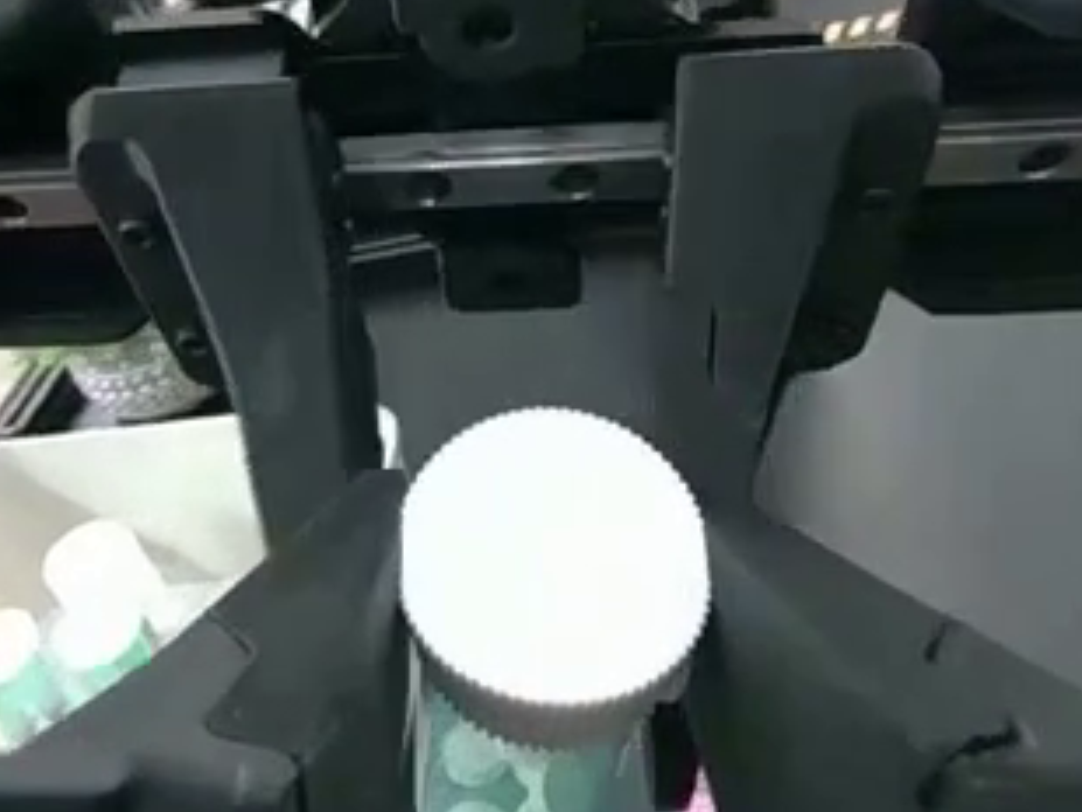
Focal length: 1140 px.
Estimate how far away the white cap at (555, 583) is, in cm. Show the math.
True size ≈ 2.7 cm
Endpoints: (555, 411), (555, 743)
Size in pixels = 743 - 411 = 332 px
Depth = focal length * true size / size in pixels = 1140 * 2.7 / 332 = 9.3 cm
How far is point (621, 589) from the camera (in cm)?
8.8
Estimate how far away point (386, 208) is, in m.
0.157
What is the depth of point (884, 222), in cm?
13.6
